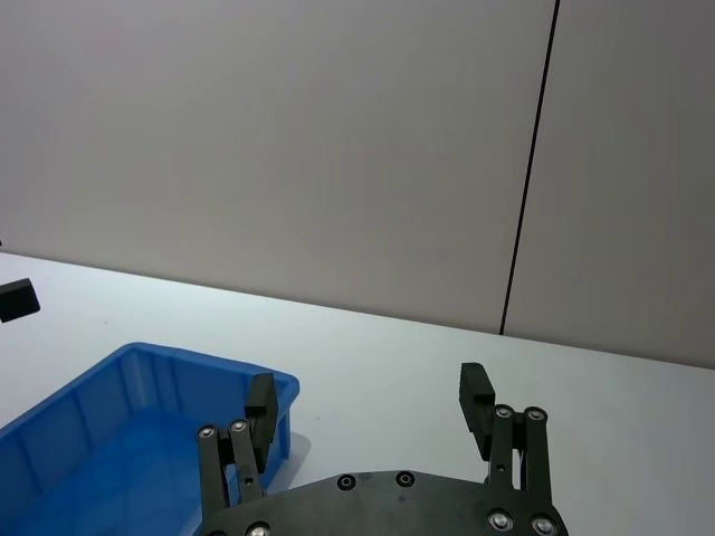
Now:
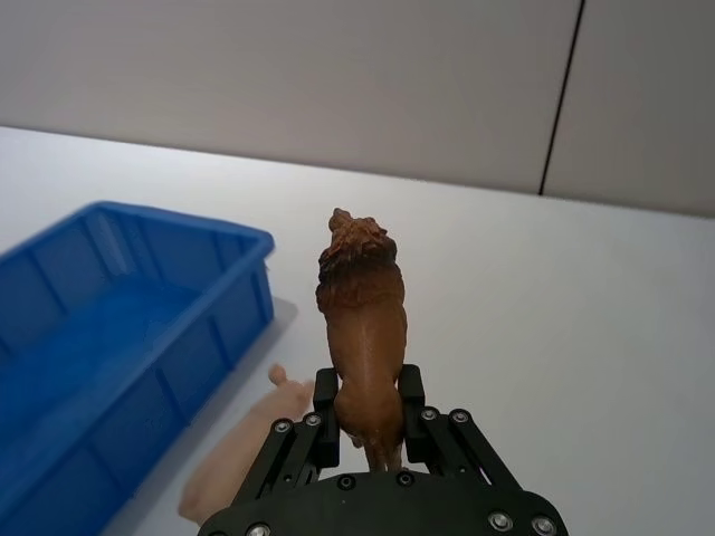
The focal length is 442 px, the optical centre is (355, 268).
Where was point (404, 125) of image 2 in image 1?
[388, 273]
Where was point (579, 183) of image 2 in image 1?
[533, 325]
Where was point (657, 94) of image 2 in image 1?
[585, 262]
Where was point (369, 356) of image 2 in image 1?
hidden
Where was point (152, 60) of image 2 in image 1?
[165, 206]
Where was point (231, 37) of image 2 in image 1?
[242, 194]
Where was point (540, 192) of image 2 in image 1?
[501, 332]
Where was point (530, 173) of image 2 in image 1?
[491, 316]
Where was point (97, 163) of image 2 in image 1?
[99, 292]
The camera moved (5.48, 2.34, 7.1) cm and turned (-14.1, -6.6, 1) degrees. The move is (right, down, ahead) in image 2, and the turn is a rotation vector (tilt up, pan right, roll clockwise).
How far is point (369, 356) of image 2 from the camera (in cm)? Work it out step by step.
In image 1: hidden, so can't triangulate
Estimated depth ≈ 15.8 cm
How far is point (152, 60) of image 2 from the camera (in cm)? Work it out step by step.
In image 1: (165, 206)
Lens distortion: small
With the camera's turn undone = (165, 206) rotated by (14.1, 6.6, -1) degrees = (211, 97)
Shift in x = 211 - 152 = 59 px
Pixels from centre = 211 - 355 = -144 px
Depth = (focal length · move right - pixels from centre · move ahead) / shift = (442 · 5.48 - (-144) · 7.1) / 59 = (2422.16 - (-1022.4)) / 59 = 3444.56 / 59 = 58.4 cm
